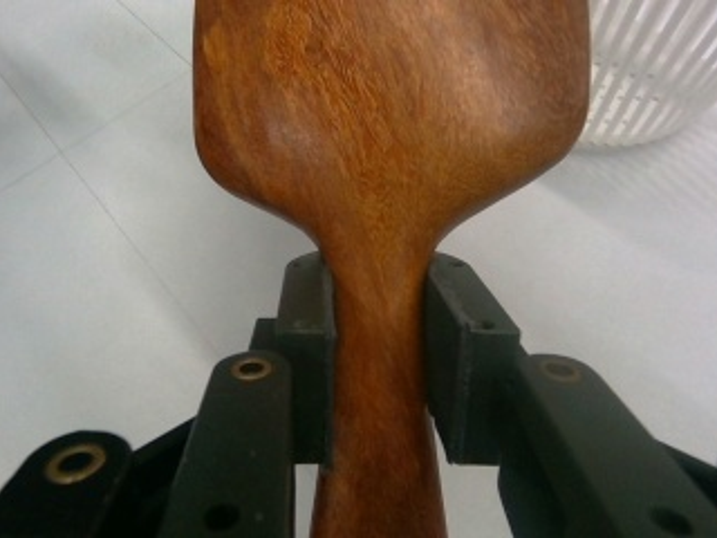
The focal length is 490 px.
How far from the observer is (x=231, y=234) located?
23.5 centimetres

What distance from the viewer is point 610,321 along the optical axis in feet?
0.672

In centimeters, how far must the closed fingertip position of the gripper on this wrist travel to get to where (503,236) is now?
13.2

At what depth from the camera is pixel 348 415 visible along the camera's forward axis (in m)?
0.083

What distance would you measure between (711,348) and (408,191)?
7.02 inches

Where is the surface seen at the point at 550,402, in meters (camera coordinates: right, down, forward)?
(0.024, 0.017, 0.064)

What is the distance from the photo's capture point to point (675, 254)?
0.217m

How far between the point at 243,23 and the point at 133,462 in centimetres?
7.3

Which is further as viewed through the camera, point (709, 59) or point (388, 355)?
point (709, 59)

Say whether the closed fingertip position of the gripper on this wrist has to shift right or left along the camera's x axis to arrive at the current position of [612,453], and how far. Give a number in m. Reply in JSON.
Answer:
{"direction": "right", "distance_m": 0.026}

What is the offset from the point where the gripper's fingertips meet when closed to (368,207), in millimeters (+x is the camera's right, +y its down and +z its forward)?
(0, -17, -30)

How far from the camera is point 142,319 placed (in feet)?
0.711

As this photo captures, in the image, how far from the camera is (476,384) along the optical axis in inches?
2.87

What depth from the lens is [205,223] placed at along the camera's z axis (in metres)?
0.239

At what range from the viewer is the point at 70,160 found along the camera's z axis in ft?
0.865

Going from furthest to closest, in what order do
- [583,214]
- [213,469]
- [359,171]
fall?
[583,214]
[359,171]
[213,469]

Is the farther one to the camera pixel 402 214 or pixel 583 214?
pixel 583 214

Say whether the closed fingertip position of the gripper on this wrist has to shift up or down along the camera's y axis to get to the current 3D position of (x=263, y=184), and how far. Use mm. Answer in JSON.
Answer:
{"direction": "up", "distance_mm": 21}

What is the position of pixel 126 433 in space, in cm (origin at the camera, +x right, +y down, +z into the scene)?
(-9.6, 6.8, 19.4)

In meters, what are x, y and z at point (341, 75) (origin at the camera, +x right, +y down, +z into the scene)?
(-0.003, -0.033, 0.082)

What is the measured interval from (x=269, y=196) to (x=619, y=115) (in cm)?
19.5

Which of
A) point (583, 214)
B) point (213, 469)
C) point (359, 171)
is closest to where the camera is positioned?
point (213, 469)

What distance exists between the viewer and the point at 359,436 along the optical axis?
0.082 m

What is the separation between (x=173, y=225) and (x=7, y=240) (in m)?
0.090

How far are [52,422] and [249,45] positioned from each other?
18.9 centimetres

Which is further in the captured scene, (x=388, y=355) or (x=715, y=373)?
(x=715, y=373)
